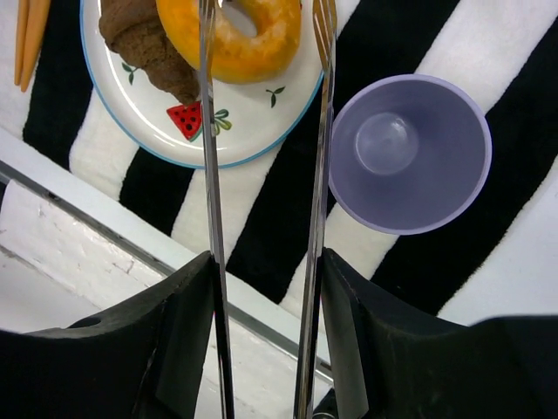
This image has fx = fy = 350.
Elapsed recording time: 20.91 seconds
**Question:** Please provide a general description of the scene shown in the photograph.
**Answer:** A gripper with two long metal prongs reaches over a black and white striped cloth. A white plate with a blue rim holds a yellow ring-shaped item and a brown croissant-like item, and a round purple container stands nearby. A white surface is visible at the lower left.

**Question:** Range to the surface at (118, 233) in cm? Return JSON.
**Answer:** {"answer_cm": 35.1}

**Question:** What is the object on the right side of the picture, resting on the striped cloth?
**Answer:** A round purple cup or bowl

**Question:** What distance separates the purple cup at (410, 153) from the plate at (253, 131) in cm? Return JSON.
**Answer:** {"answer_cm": 12.2}

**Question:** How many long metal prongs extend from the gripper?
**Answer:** Two

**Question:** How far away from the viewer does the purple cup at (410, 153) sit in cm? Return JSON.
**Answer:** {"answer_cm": 25.9}

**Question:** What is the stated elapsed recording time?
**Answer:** The stated elapsed recording time is 20.91 seconds.

